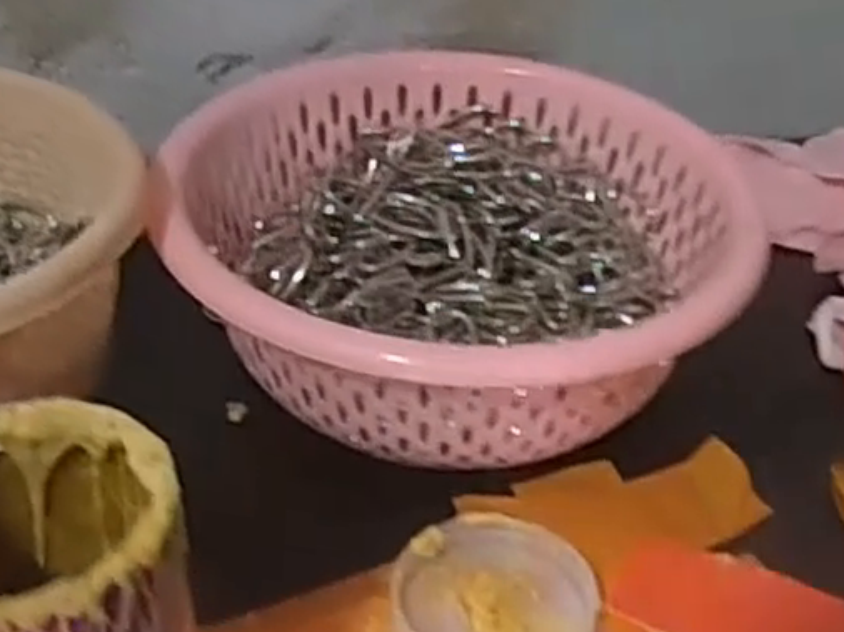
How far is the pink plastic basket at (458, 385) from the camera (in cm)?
49.8
